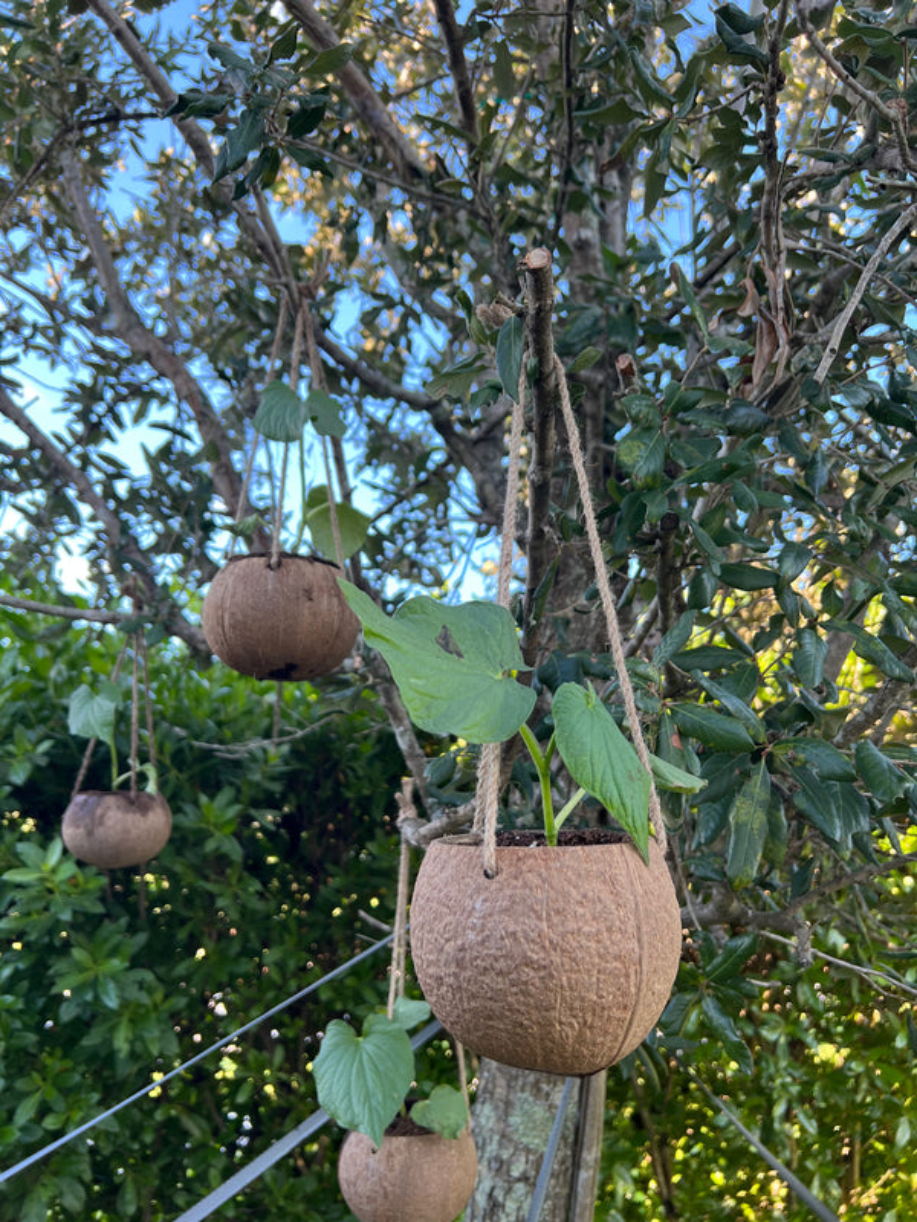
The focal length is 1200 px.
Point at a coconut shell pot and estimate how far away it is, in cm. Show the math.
Location: (546, 949)
Endpoints: (411, 934), (677, 964)
Span in the image = sqrt((677 - 411)^2 + (964 - 934)^2) = 268 px
Actual span: about 12.1 cm
Distance = focal length * actual span / span in the image = 1200 * 12.1 / 268 = 54.2 cm
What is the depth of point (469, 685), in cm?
51.0
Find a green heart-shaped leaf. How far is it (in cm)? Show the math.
Location: (451, 665)
Endpoints: (341, 582), (524, 720)
Span in the image = sqrt((524 - 341)^2 + (720 - 582)^2) = 229 px
Actual span: about 9.7 cm
Distance = focal length * actual span / span in the image = 1200 * 9.7 / 229 = 50.8 cm
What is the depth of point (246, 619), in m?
0.861
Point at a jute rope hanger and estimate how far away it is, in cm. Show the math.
Location: (607, 610)
Endpoints: (492, 876), (557, 358)
Span in the image = sqrt((557 - 492)^2 + (876 - 358)^2) = 522 px
Actual span: about 24.4 cm
Distance = focal length * actual span / span in the image = 1200 * 24.4 / 522 = 56.1 cm
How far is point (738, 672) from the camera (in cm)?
85.6
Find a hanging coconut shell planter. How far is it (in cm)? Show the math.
Location: (535, 892)
Endpoints: (529, 257), (566, 1070)
Span in the image = sqrt((566 - 529)^2 + (1070 - 257)^2) = 814 px
Actual span: about 36.6 cm
Distance = focal length * actual span / span in the image = 1200 * 36.6 / 814 = 54.0 cm
